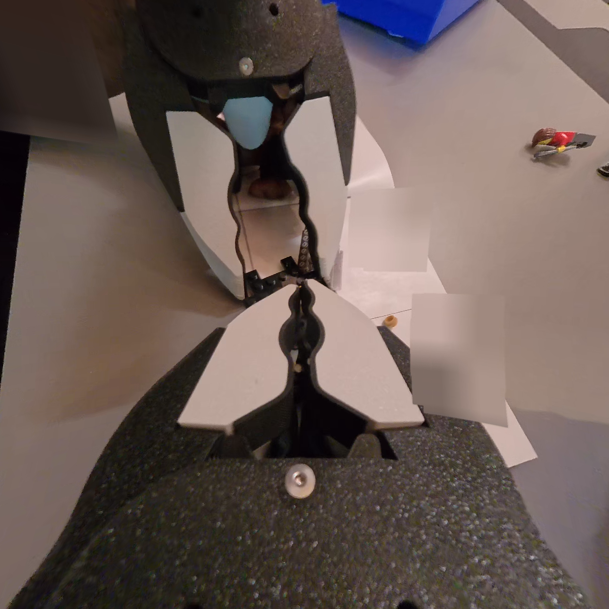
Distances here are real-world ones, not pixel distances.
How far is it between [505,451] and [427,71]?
36.3 cm

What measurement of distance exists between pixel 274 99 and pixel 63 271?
0.16 m

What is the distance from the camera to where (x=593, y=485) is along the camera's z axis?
137mm

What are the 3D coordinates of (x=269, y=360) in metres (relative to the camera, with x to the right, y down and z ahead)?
(-0.011, 0.018, 0.082)

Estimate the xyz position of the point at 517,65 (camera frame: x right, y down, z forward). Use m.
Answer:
(0.250, -0.281, 0.300)

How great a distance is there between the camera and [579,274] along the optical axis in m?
0.19

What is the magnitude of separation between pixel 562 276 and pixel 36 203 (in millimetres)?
377

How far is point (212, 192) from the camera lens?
122 mm

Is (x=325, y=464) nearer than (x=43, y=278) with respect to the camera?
Yes

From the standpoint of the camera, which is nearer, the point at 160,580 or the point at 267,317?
the point at 160,580

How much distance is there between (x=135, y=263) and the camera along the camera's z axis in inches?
6.44

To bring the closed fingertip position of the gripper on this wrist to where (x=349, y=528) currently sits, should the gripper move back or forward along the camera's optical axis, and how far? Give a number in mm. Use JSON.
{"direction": "back", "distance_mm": 100}

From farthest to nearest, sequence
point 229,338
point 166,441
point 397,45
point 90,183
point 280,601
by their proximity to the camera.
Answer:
point 397,45, point 90,183, point 229,338, point 166,441, point 280,601

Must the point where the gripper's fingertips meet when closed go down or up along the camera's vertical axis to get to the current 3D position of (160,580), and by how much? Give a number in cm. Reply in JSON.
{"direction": "down", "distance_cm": 5.1}

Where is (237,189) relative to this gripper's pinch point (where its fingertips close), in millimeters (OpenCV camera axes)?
(-39, -60, 10)

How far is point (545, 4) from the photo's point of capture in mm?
372

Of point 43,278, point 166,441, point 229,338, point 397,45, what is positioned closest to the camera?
point 166,441

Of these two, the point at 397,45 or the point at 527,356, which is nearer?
the point at 527,356

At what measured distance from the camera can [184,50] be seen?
0.332 feet

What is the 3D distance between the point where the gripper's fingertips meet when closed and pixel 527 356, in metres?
0.15

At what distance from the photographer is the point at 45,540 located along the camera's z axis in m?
0.11

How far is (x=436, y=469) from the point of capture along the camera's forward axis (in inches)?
2.15

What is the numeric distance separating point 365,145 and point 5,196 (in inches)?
10.65

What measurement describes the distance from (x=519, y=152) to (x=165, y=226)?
0.32 metres

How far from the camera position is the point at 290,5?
104mm

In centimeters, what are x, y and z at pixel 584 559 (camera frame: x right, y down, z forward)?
(13.6, 12.4, 12.4)

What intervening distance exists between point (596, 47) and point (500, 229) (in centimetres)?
38.4
